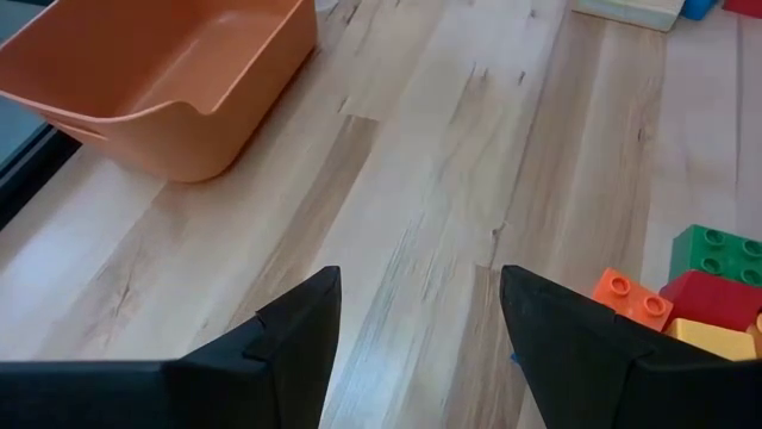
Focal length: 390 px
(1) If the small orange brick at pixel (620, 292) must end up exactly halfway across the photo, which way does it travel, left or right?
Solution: left
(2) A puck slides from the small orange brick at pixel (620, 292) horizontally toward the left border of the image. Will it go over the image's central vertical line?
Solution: yes
